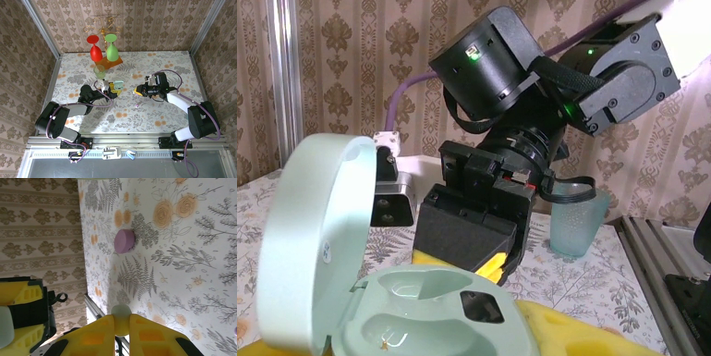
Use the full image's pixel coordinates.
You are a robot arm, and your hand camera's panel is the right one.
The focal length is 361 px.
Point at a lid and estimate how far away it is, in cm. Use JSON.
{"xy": [311, 251], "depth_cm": 5.3}
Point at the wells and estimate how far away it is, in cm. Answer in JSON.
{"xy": [426, 328], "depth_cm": 7.2}
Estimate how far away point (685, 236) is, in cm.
63.2
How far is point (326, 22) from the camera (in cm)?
72.7
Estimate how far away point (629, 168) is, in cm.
66.4
